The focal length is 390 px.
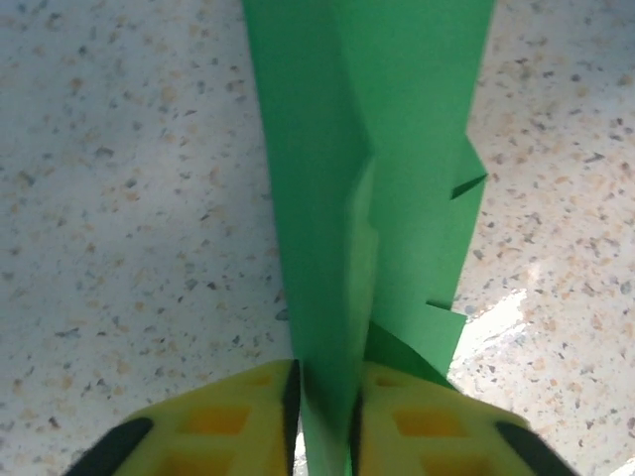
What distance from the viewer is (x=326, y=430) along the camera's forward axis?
0.287ft

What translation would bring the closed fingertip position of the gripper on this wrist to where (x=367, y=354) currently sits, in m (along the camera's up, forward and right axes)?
(0.003, 0.010, 0.012)

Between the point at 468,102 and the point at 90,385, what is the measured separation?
13.1 centimetres

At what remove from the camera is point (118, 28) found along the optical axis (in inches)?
3.99

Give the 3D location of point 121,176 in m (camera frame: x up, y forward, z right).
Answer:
(0.017, 0.104, -0.053)

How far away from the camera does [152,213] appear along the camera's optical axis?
10.5 centimetres

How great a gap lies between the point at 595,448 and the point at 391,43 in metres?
0.13

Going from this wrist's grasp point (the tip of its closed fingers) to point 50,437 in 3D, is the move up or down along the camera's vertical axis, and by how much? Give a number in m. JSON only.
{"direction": "down", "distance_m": 0.023}

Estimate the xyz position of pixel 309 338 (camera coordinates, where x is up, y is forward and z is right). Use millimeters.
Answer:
(-25, 97, -2)

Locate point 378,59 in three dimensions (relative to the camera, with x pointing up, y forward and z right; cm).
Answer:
(4.7, 10.1, 1.6)

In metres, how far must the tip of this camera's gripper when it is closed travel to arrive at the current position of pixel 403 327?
0.03

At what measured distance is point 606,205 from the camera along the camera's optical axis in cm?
10.8

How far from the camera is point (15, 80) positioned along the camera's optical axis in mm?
101

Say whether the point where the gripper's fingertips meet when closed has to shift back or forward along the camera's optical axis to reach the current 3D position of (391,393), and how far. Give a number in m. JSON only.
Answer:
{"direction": "back", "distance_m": 0.021}

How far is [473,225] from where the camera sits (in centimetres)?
10.7

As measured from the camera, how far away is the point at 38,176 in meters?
0.10

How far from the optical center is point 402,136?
4.05 inches

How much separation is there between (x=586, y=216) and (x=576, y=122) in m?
0.03

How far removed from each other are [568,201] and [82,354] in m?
0.14

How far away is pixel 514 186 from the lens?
0.11 meters

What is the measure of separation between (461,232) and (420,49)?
5.0cm

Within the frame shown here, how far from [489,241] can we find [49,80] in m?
0.13
